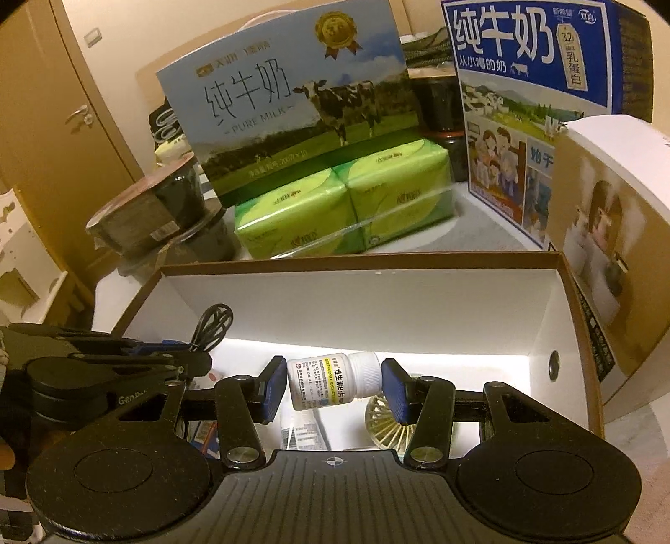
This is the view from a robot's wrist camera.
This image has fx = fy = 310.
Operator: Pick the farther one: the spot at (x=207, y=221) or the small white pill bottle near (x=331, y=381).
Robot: the spot at (x=207, y=221)
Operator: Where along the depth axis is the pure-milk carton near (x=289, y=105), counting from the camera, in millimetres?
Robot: about 305 millimetres
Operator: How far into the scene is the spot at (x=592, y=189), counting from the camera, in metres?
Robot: about 0.121 metres
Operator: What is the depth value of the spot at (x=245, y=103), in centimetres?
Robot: about 29.3 centimetres
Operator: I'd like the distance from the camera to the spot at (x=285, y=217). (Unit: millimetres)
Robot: about 329 millimetres
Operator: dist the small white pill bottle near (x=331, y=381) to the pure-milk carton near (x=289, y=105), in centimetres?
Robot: about 30.7 centimetres
